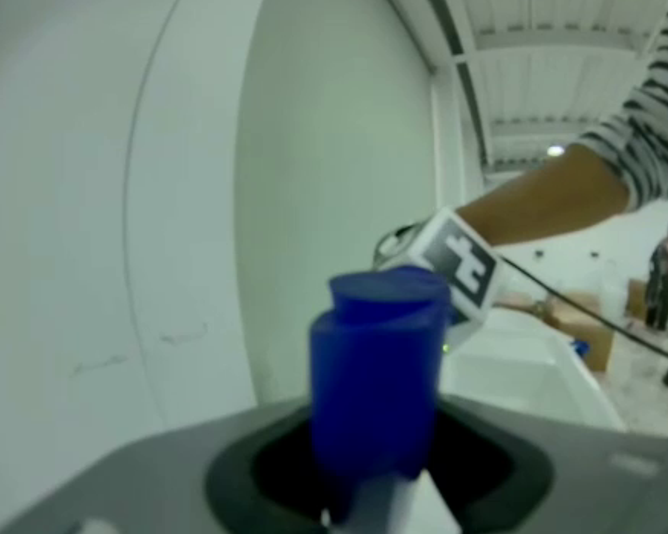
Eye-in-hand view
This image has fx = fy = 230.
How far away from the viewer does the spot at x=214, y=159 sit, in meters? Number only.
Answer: 0.205
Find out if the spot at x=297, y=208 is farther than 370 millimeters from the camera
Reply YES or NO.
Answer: YES
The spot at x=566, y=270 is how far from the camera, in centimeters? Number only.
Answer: 301.5
